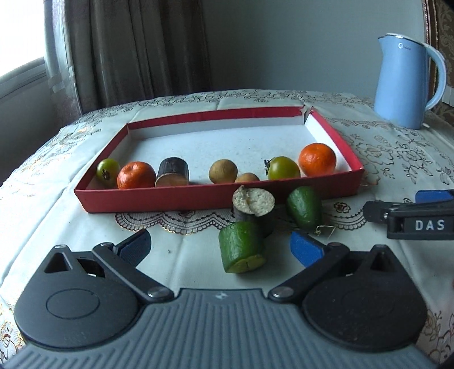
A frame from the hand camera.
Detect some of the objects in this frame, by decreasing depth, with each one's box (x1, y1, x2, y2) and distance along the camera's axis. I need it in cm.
1. gray curtain: [44, 0, 211, 126]; 57.6 cm
2. red cardboard box: [74, 107, 364, 213]; 32.3 cm
3. green tomato: [96, 158, 121, 188]; 23.1 cm
4. small brown potato: [209, 159, 238, 184]; 21.9 cm
5. green tomato: [265, 156, 301, 180]; 20.9 cm
6. small brown potato: [235, 172, 260, 183]; 20.6 cm
7. cut eggplant piece: [155, 157, 189, 187]; 20.5 cm
8. green cucumber piece: [286, 186, 322, 232]; 17.1 cm
9. cut eggplant piece: [232, 186, 275, 237]; 16.9 cm
10. green cucumber piece: [218, 221, 266, 273]; 14.1 cm

